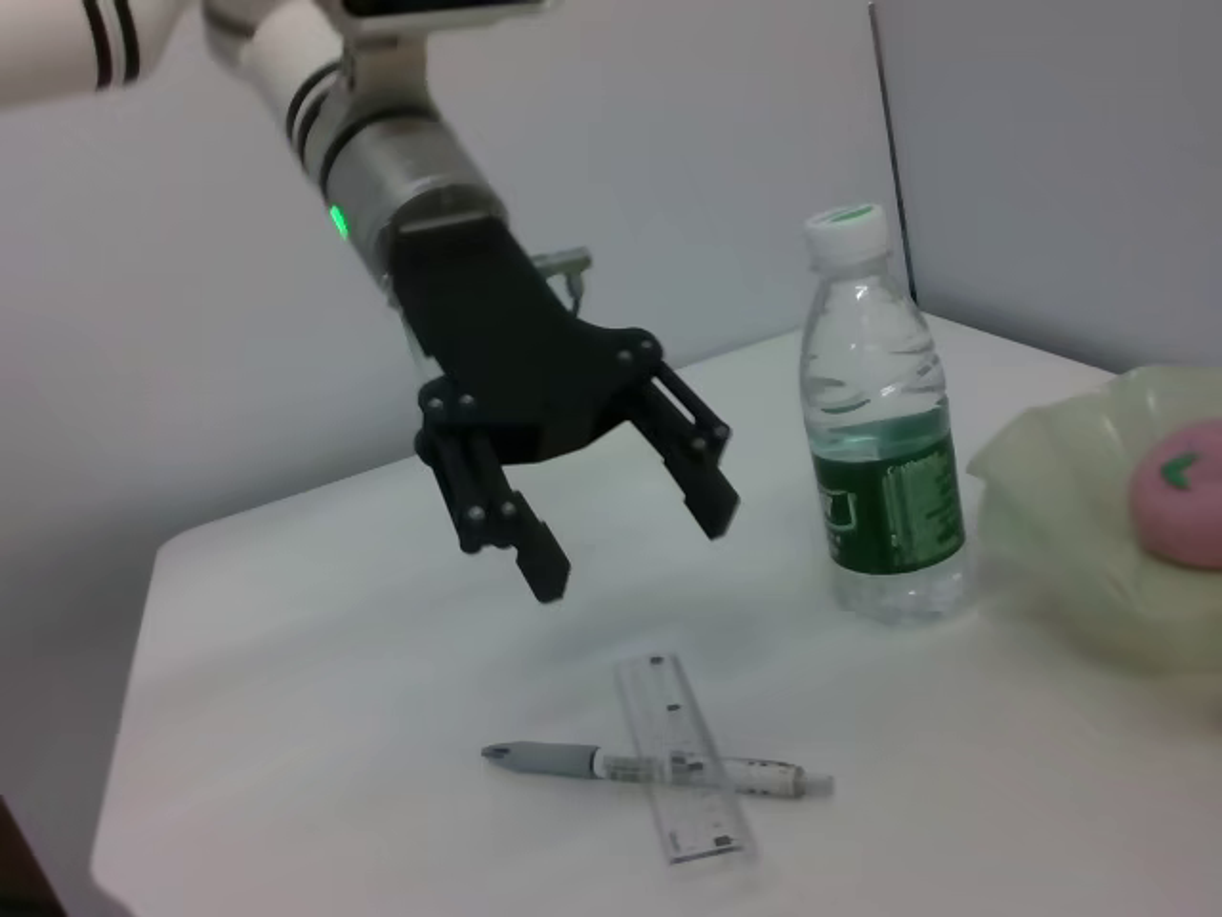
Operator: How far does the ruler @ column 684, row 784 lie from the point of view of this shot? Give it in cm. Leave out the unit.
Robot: 44.4
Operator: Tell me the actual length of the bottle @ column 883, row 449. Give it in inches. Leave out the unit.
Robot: 7.1
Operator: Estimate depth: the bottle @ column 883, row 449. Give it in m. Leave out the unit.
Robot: 0.478
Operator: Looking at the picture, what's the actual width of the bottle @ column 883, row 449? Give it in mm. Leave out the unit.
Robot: 60
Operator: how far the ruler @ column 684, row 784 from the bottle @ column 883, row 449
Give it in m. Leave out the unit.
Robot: 0.157
